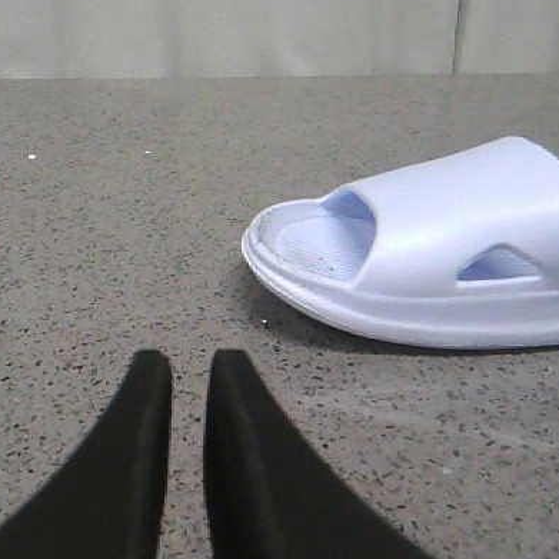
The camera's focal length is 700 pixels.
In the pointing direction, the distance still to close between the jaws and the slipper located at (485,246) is 13.3 centimeters.
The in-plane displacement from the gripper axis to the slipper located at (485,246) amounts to 10.7 centimeters right and 3.3 centimeters down.
